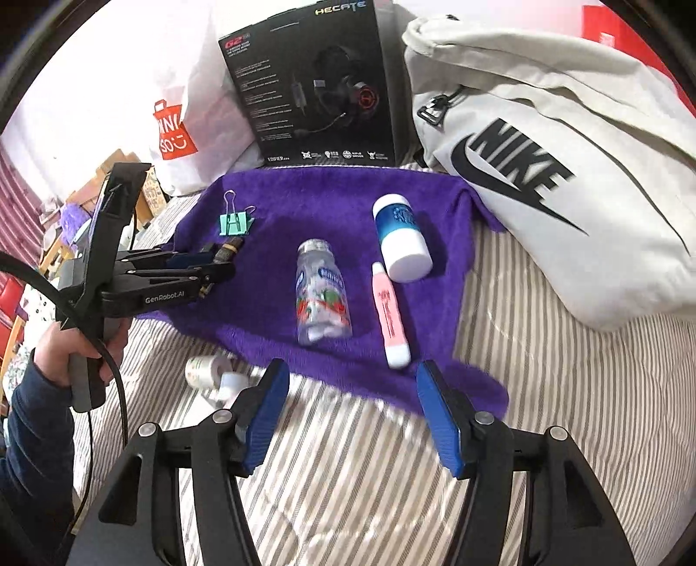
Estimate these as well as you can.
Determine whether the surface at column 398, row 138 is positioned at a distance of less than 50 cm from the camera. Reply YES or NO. YES
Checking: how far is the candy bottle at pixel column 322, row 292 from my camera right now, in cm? 18.4 cm
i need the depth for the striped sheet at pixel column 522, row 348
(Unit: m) 0.171 m
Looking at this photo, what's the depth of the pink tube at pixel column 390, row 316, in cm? 18.9 cm
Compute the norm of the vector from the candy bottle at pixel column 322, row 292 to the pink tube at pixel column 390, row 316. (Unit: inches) 2.0 in
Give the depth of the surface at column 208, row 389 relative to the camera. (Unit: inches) 7.4 in
